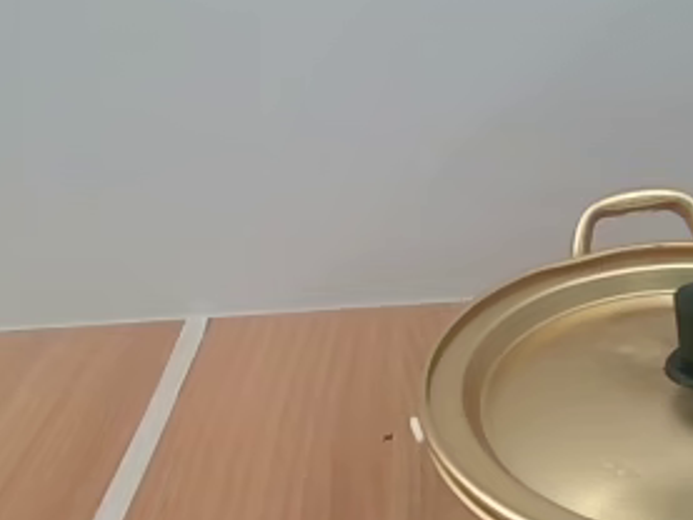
### What's the range from the camera to pixel <113, 278>?
~51.3 cm

### Based on this photo, what's the distance between pixel <231, 396> and pixel <113, 278>?
~11.2 cm

### Pixel <298, 186> is how far from the camera?
~47.9 cm

### Quick check: how far is pixel <298, 186> from pixel <611, 506>?
~27.7 cm

### What's the camera's distance to pixel <231, 396>?
~43.9 cm

### How far off is pixel <611, 506> from whoever took this picture?
~23.5 cm

### Depth estimate for pixel <361, 406>, please.
~41.8 cm

### Find the distance between pixel <201, 416> and the camera.
~42.9 cm

